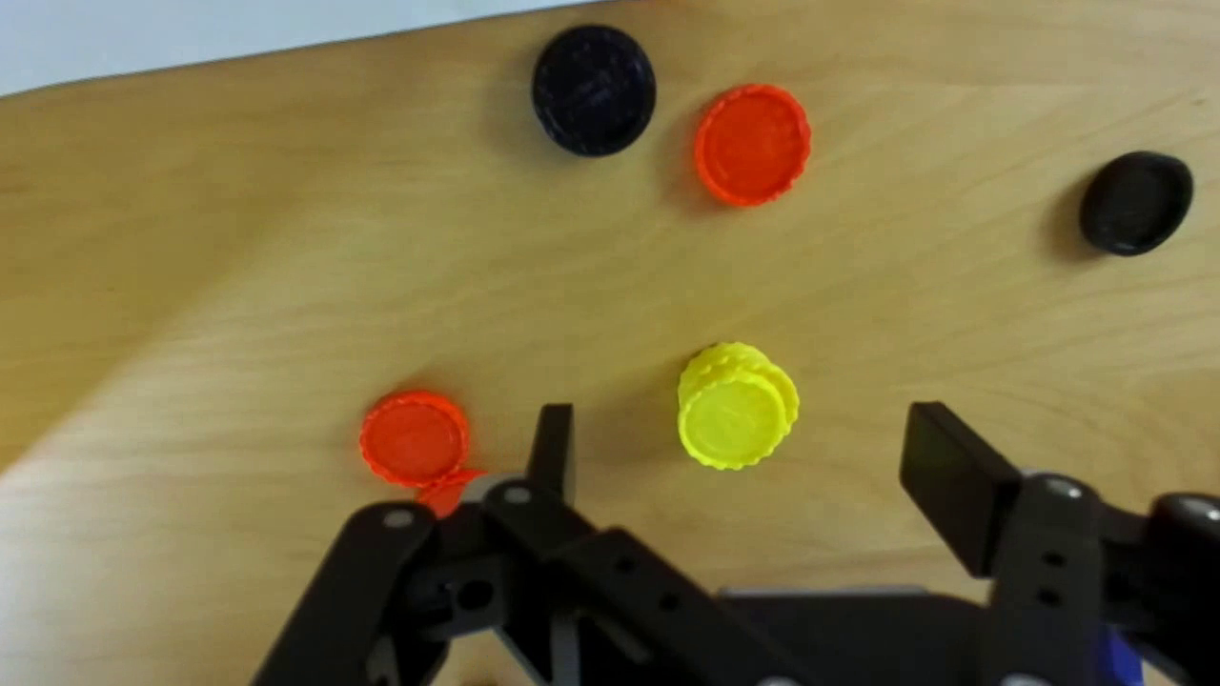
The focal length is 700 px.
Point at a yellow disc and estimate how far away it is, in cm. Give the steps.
Pixel: (730, 413)
Edge pixels: (689, 452), (776, 390)
Size in the image = sqrt((776 - 689)^2 + (452 - 390)^2) = 107 px
Real size ≈ 3.2 cm
Depth = focal length * real size / size in the image = 700 * 3.2 / 107 = 20.9 cm
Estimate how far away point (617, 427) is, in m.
0.226
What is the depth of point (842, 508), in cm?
25.4
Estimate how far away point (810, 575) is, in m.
0.267
